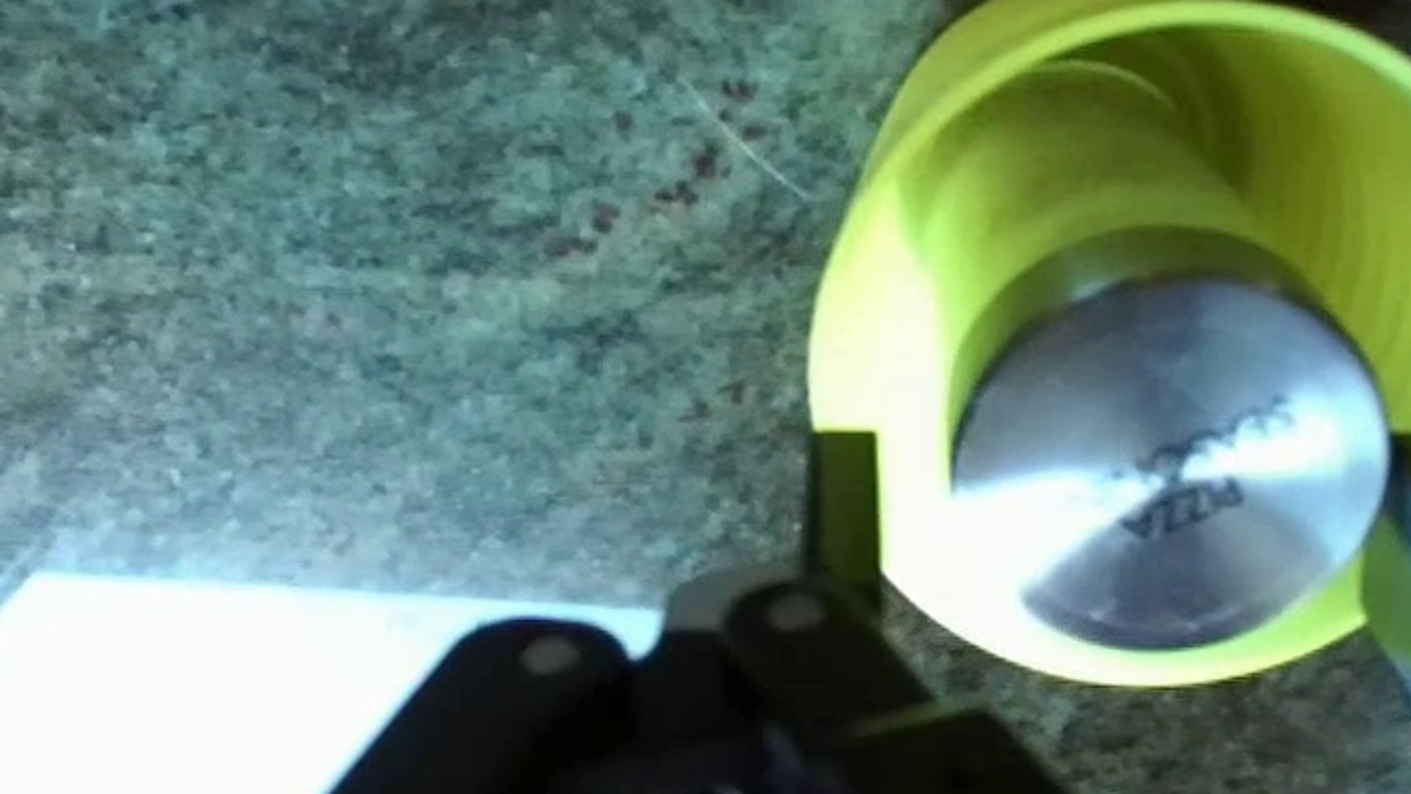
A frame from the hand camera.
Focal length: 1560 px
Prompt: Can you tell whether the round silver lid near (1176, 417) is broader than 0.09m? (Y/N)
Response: N

